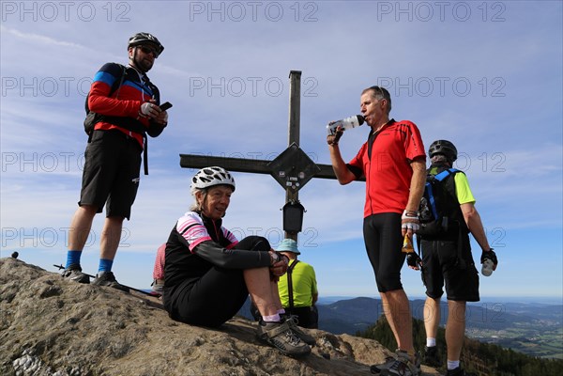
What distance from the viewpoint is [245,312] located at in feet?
34.8

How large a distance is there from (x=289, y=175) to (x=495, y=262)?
13.9ft

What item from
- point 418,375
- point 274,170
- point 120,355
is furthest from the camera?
point 274,170

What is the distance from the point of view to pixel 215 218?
4.16 meters

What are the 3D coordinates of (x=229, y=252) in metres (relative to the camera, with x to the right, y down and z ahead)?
(-0.44, 0.54, 3.49)

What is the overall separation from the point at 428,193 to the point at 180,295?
3.31 metres

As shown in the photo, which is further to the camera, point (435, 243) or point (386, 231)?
point (435, 243)

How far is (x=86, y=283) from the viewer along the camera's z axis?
439 cm

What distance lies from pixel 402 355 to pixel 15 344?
3395 millimetres

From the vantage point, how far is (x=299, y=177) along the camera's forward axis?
8.34 meters

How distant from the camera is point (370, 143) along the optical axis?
4.71 m

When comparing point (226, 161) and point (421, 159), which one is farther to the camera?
point (226, 161)

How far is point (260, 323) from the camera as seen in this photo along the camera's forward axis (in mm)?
3807

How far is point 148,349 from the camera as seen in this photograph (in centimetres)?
332

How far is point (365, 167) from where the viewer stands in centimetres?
477

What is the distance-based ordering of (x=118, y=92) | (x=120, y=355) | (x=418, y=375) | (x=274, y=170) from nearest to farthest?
(x=120, y=355)
(x=418, y=375)
(x=118, y=92)
(x=274, y=170)

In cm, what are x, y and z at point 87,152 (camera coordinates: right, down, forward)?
(-223, -41, 481)

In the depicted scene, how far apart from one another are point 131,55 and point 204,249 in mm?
3018

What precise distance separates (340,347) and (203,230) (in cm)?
321

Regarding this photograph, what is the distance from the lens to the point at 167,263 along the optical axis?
4.02 meters

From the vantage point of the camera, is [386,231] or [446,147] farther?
[446,147]

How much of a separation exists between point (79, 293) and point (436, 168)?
451 centimetres

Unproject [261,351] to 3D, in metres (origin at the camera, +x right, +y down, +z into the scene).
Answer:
(-0.17, 1.40, 3.60)
